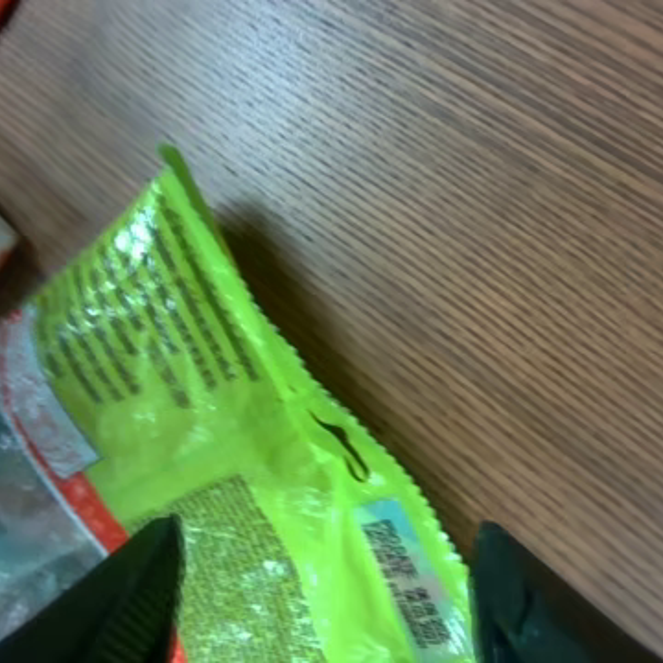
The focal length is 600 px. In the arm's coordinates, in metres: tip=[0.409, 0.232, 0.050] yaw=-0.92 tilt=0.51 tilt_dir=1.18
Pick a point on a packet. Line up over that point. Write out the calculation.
Packet: at (133, 411)
Going straight down, the gripper lands at: (380, 482)
Error right in the image ≈ -0.063 m
Error up in the image ≈ 0.014 m
Image right, in the arm's axes = (cos(yaw), sin(yaw)) = (cos(-0.92), sin(-0.92)) = (0.606, -0.796)
Image up, in the arm's axes = (-sin(yaw), cos(yaw)) = (0.796, 0.606)
Move = error right × image right + error up × image up = -0.063 × (0.606, -0.796) + 0.014 × (0.796, 0.606) = (-0.027, 0.059) m
New position = tip + move = (0.409, 0.232) + (-0.027, 0.059) = (0.382, 0.291) m
Length of the move = √((-0.027)² + 0.059²) = 0.065 m
Lined up before the move (within 0.02 m)? 0.065 ≥ 0.02, so no
